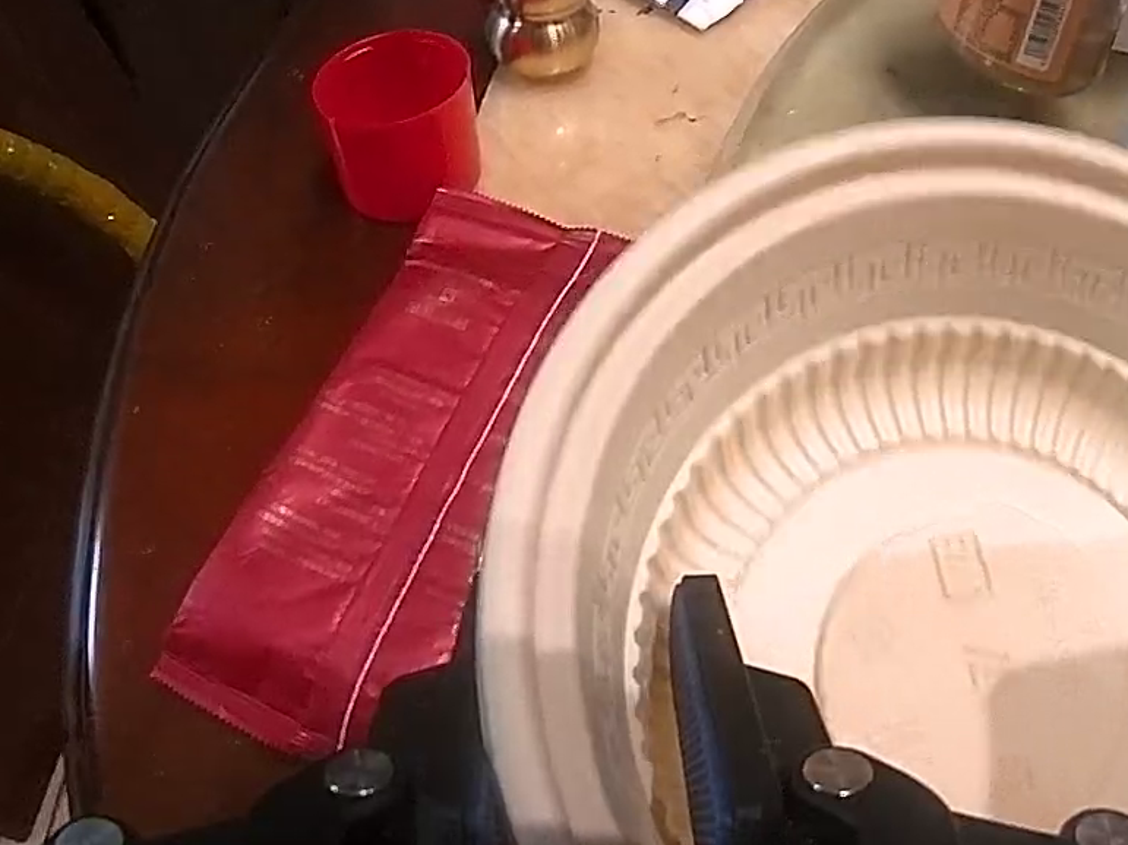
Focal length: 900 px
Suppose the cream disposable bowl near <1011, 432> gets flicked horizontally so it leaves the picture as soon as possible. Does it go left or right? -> right
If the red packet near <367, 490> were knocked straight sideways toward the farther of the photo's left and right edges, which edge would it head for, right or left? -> right
